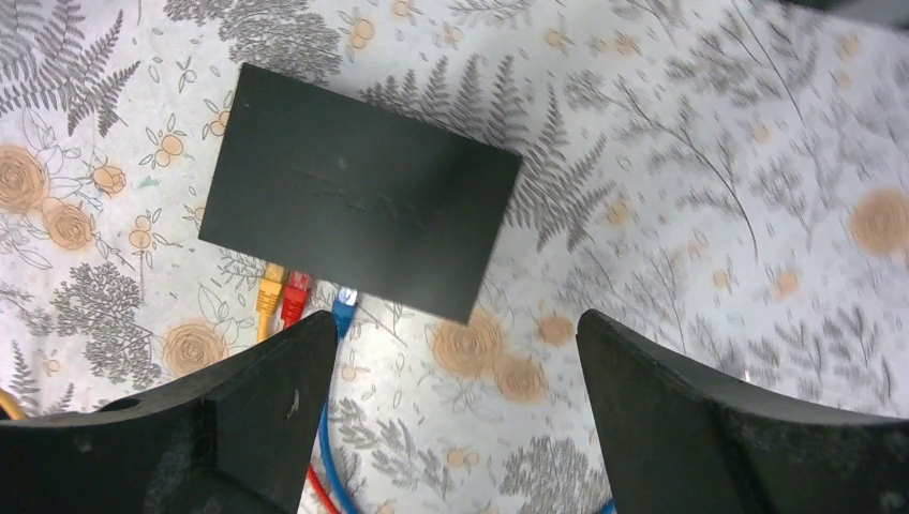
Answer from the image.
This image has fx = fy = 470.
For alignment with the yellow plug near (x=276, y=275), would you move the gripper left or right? left
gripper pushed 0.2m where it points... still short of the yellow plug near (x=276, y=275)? No
